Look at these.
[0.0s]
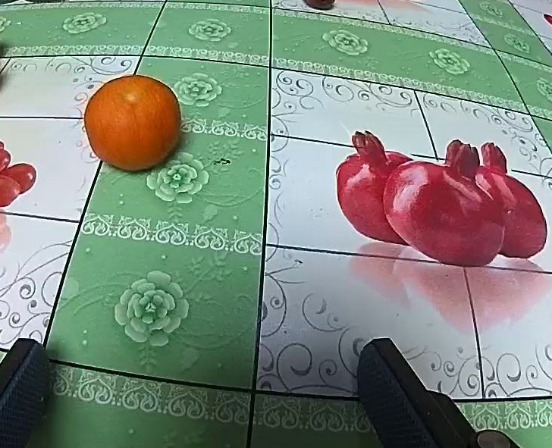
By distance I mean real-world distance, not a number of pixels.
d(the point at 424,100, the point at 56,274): 7 inches
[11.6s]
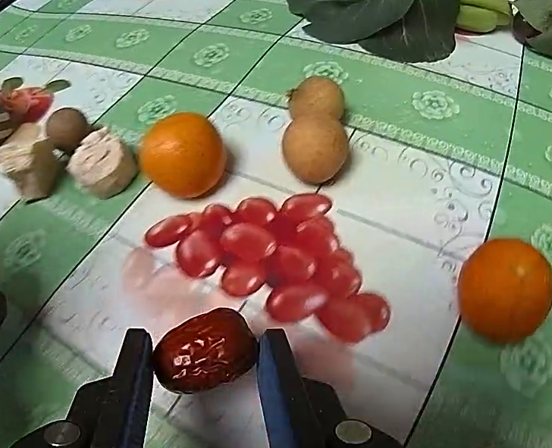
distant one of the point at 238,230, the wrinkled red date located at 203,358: the point at 238,230
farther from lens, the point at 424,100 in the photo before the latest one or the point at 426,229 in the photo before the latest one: the point at 424,100 in the photo before the latest one
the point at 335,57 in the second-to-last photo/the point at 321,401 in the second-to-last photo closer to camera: the point at 321,401 in the second-to-last photo
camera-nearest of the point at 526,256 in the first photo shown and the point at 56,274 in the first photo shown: the point at 56,274 in the first photo shown
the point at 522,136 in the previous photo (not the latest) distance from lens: 8 inches
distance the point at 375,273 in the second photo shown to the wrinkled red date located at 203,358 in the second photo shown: 3 inches
